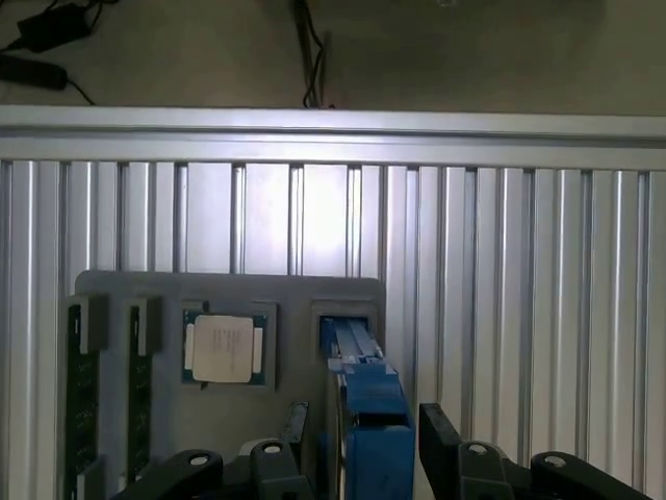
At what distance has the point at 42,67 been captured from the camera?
1093 mm

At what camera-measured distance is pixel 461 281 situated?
0.277 metres

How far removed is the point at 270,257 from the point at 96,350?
0.126m

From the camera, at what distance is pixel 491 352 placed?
0.907 feet

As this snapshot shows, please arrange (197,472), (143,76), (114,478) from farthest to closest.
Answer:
(143,76), (114,478), (197,472)

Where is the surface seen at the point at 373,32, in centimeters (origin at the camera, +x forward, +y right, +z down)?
(111.9, 11.2, -61.0)

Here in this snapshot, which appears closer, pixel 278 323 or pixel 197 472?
pixel 197 472

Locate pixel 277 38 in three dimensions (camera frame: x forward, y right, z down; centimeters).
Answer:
(111.8, -15.1, -59.6)

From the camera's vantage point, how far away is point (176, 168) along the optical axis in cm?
27.8

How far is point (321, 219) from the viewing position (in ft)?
0.909

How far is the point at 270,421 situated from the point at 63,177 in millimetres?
216

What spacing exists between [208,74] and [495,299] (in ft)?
3.554

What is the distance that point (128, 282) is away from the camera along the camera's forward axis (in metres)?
0.268

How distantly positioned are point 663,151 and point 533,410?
199mm

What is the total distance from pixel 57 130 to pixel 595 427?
0.420 meters

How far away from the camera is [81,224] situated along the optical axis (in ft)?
0.905

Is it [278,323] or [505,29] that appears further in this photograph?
[505,29]

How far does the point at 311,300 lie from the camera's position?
267 mm

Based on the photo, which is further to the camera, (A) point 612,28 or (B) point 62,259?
(A) point 612,28

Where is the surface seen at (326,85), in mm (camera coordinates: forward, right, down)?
(1112, -16, -460)

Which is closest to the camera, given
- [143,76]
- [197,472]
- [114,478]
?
[197,472]

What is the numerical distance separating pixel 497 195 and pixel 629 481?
0.214 m

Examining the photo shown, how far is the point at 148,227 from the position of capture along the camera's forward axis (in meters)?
0.276
